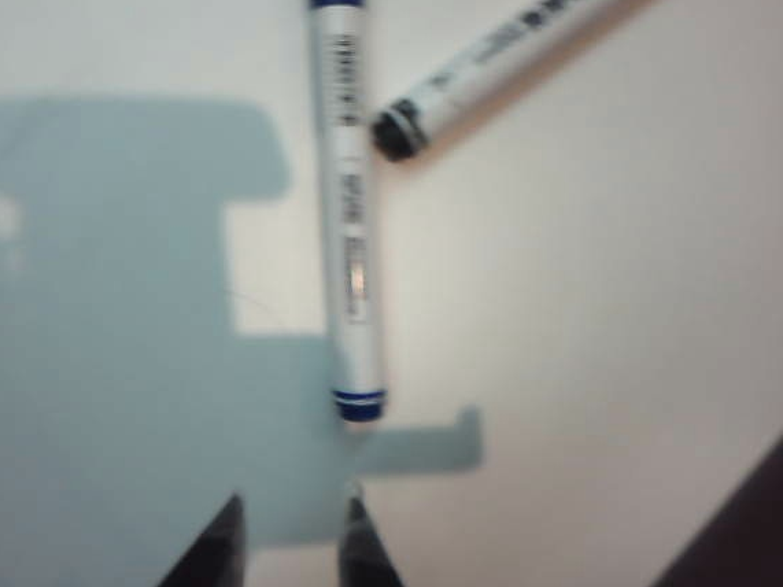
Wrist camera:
To bring the fingertips to the blue marker, the gripper must move 0.6 centimeters to the right, 1.1 centimeters up and 9.8 centimeters forward.
